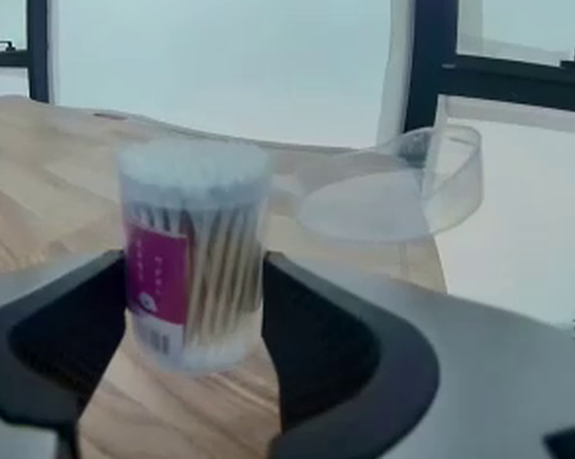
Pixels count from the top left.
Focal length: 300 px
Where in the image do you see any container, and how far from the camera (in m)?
195,246, 0.083 m
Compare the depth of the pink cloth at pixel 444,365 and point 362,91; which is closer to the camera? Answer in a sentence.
I don't see any pink cloth in this image.
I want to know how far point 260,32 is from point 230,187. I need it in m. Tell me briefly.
~0.903 m
